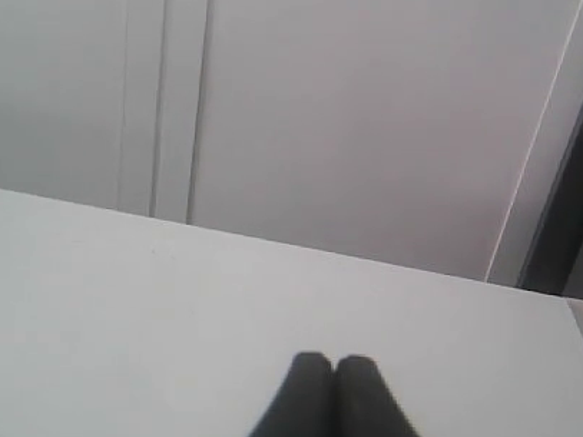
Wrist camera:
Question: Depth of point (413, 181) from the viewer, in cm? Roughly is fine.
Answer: About 110 cm

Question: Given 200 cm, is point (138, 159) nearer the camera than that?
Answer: Yes

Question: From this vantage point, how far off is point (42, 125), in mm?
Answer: About 1160 mm

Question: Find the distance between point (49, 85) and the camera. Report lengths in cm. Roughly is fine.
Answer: About 112 cm

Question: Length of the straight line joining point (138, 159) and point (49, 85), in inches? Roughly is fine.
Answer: About 7 in

